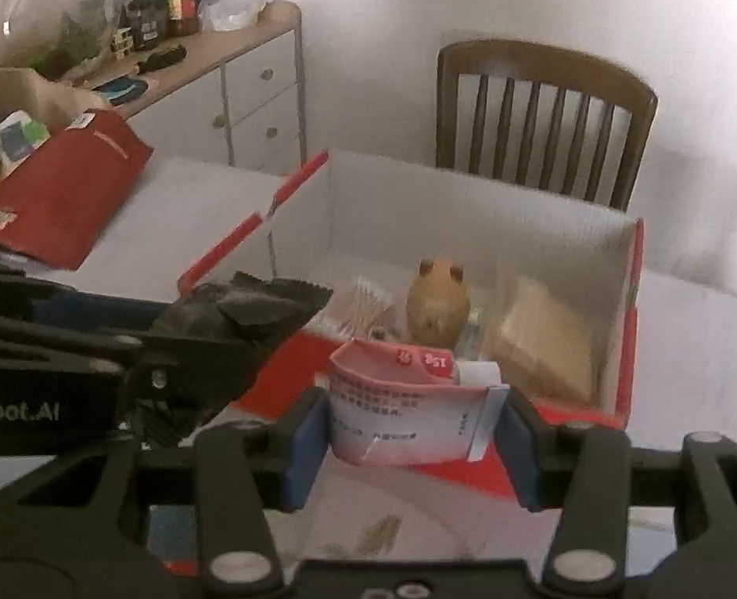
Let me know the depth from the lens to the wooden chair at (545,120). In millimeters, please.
1123 mm.

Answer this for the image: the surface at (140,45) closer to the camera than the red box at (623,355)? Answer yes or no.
no

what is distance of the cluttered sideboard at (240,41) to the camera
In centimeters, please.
The camera is 105.6 cm from the cluttered sideboard at (240,41).

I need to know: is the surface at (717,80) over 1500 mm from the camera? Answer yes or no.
no

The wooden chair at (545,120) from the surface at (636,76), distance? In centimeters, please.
Around 22.4 cm, point to point.

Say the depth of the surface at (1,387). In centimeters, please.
It's roughly 8.9 cm from the lens.

